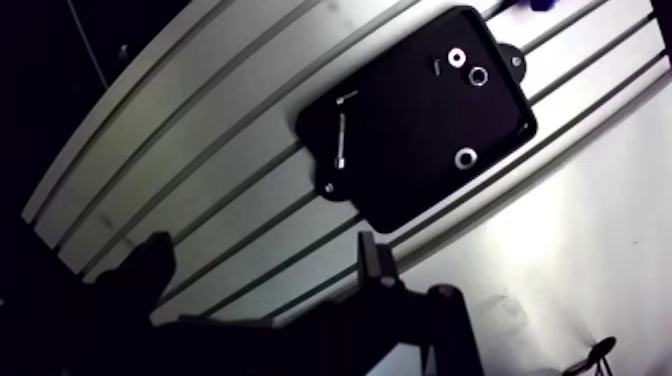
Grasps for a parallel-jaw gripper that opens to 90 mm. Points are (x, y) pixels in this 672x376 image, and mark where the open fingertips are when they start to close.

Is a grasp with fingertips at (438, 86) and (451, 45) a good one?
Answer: No

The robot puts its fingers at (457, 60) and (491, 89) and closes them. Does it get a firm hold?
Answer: Yes

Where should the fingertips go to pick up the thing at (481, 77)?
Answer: [[467, 95], [480, 56]]

